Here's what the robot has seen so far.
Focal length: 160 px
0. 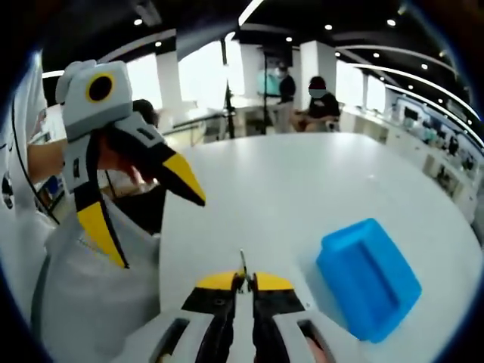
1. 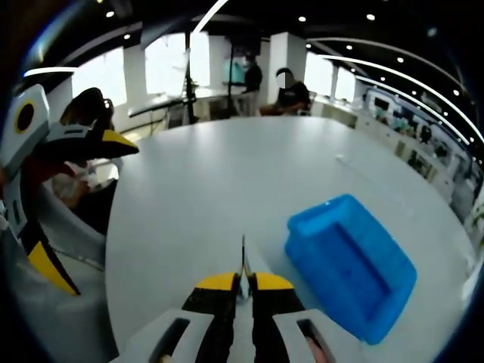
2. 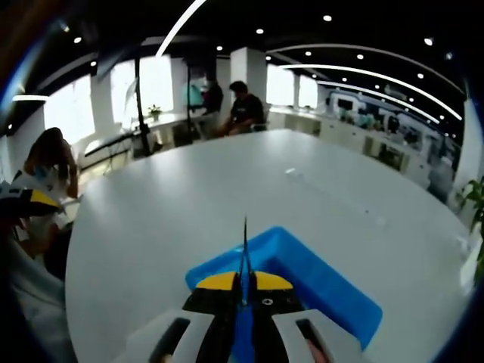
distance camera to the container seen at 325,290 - 14.0 cm
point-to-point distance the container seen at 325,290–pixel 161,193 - 36.9 cm
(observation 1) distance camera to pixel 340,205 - 20.8 cm
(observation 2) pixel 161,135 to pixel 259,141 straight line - 234.9 cm
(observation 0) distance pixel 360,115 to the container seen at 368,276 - 316.1 cm
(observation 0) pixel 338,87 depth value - 299.8 cm
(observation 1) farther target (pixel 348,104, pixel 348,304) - pixel 348,104
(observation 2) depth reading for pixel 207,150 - 59.7 cm
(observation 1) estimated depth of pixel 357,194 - 29.5 cm
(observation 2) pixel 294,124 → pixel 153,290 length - 321.2 cm
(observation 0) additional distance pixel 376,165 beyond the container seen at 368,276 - 29.1 cm
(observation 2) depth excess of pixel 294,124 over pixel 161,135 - 43.4 cm
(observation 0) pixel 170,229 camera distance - 29.1 cm
